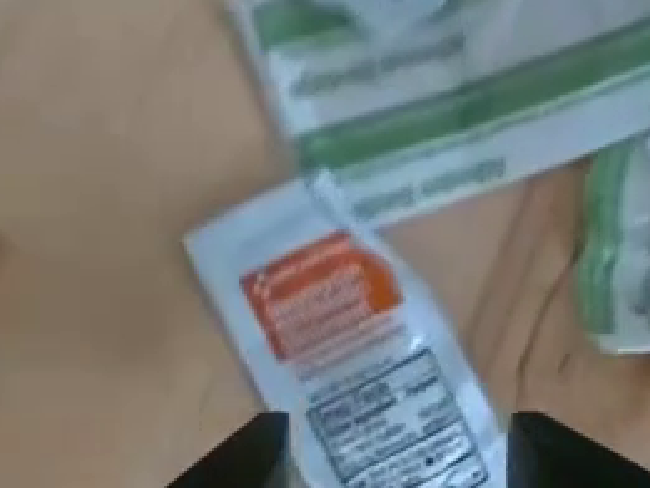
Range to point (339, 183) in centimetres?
12.2

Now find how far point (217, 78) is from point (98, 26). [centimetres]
1.9

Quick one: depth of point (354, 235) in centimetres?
12.3

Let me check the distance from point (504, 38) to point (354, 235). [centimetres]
3.8

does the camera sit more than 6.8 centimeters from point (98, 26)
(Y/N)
Y

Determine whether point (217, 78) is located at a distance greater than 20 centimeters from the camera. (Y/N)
N

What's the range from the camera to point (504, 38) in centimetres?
12.5

